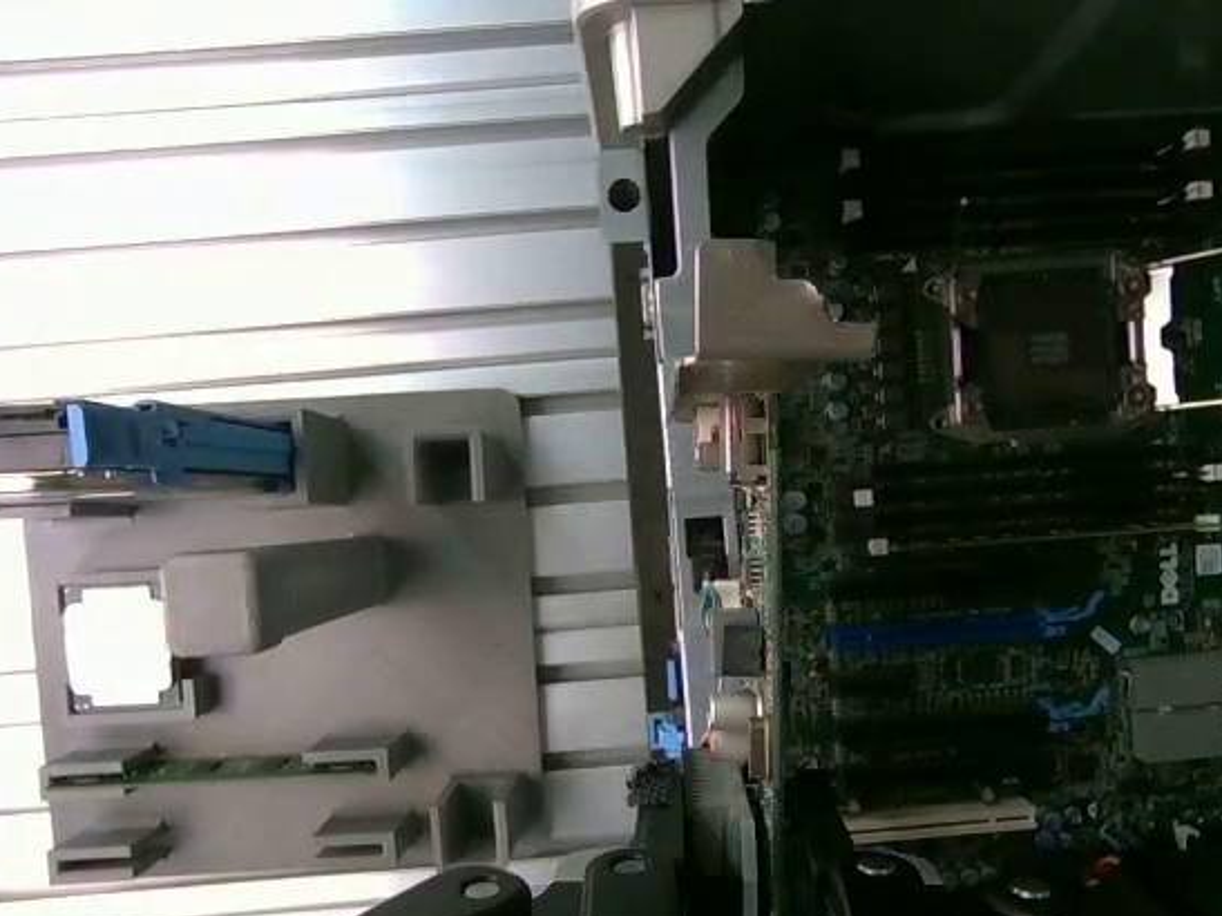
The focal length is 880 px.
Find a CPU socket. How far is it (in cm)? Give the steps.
Pixel: (1046, 334)
Endpoints: (949, 355), (1143, 344)
Apparent span = sqrt((1143 - 949)**2 + (355 - 344)**2) = 194 px
Physical span ~ 8.2 cm
Distance from the camera = focal length * physical span / apparent span = 880 * 8.2 / 194 = 37.2 cm
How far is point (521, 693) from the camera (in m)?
0.39
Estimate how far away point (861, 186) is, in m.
0.36
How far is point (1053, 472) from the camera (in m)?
0.37
